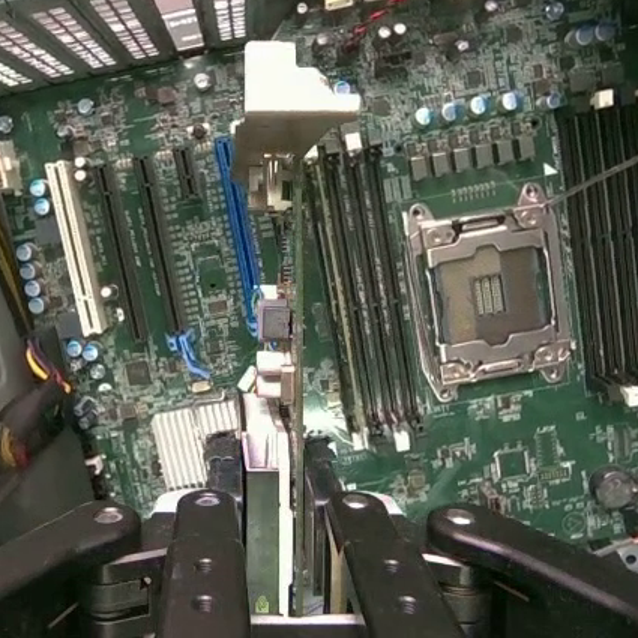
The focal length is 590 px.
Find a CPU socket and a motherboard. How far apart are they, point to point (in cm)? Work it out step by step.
CPU socket: at (487, 284), depth ≈ 29.2 cm
Motherboard: at (487, 315), depth ≈ 29.4 cm
Offset in the image plane ≈ 1.6 cm
Depth offset = 29.4 − 29.2 = 0.2 cm
Distance = √(offset in the image plane² + depth offset²) = √(1.6² + 0.2²) = 1.6 cm
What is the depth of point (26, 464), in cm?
24.4
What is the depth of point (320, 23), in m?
0.28
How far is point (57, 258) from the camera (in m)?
0.30
